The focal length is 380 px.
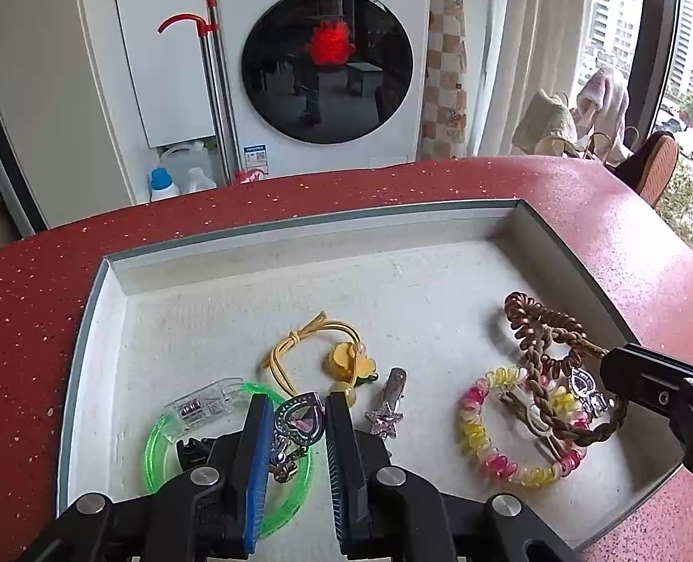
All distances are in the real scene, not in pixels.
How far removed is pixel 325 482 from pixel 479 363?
0.336 ft

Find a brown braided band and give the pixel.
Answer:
[547,379]

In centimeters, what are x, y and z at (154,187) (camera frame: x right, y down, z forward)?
(-53.4, -27.5, 94.0)

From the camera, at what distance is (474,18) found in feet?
3.453

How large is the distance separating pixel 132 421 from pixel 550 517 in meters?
0.212

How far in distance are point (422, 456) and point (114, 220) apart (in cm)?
30.3

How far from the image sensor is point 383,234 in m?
0.244

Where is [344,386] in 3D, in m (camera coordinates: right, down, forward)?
(0.000, 0.050, 0.173)

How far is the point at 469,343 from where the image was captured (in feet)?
0.665

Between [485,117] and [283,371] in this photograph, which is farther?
[485,117]

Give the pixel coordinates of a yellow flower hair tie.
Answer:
[296,342]

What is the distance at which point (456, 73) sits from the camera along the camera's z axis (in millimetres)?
1096

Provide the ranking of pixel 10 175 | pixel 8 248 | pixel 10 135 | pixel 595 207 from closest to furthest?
pixel 8 248
pixel 595 207
pixel 10 135
pixel 10 175

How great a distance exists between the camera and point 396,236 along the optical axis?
9.75 inches

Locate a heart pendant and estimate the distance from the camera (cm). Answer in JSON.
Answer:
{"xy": [298, 421], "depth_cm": 12.0}

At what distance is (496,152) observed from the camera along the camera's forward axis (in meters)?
1.100

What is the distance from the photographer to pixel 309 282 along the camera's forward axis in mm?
230

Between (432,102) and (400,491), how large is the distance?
1.307 metres

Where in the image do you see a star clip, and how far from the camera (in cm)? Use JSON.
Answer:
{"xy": [383, 415], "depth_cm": 16.2}

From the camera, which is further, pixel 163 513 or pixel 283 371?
pixel 283 371

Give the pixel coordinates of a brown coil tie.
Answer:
(520, 312)

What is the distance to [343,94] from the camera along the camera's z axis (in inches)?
40.06

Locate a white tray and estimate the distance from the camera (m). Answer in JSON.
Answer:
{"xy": [95, 318], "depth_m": 0.170}
